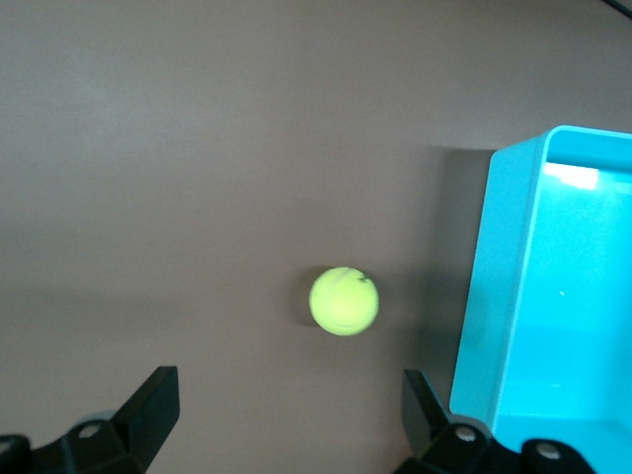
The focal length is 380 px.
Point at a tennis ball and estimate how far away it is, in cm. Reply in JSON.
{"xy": [343, 295], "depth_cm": 35.2}
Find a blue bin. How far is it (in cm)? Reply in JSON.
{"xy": [545, 360], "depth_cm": 44.7}
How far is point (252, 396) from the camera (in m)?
0.421
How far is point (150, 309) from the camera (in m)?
0.399
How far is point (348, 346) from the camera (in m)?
0.423
